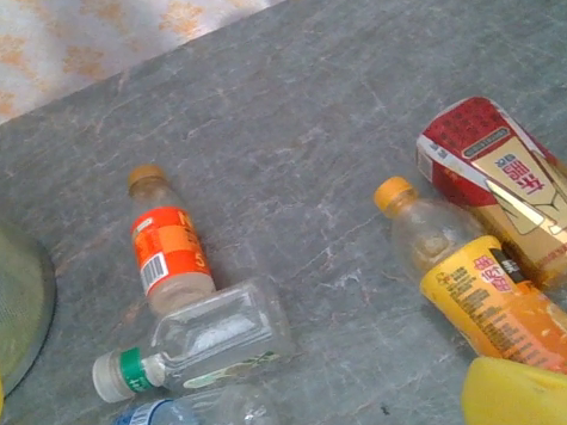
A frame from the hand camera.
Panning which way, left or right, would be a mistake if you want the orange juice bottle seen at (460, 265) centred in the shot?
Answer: Left.
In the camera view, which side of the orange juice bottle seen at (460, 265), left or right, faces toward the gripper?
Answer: Left.
